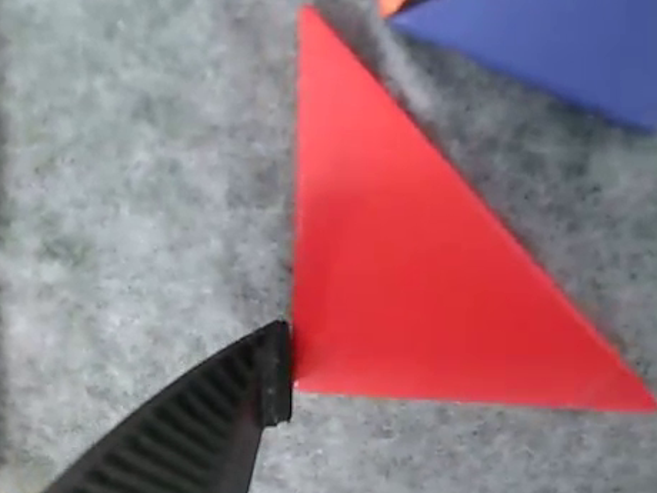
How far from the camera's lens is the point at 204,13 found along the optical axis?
11.0 cm

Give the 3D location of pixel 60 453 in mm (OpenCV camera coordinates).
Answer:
(-57, 44, 138)

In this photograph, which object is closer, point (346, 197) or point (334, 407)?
point (346, 197)

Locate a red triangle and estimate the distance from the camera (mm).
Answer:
(423,285), 113 mm

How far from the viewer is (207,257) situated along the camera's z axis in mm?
124

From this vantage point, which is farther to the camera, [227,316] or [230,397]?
[227,316]

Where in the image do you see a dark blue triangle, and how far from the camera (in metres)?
(594, 5), 0.101 metres

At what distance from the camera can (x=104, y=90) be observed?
4.54 inches

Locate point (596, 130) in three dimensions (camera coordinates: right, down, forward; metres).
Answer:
(0.047, -0.020, 0.113)

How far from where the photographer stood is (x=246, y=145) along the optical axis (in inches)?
4.60

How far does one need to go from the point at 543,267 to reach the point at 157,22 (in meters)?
0.083

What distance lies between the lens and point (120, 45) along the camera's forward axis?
113mm

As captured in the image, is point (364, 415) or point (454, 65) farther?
point (364, 415)

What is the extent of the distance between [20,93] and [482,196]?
0.085 metres

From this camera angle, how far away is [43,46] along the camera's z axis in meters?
0.114

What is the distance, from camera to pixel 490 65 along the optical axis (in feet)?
0.346

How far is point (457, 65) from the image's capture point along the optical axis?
0.111 metres

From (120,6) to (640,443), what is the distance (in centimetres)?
13.0

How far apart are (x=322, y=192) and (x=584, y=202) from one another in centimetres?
4.9
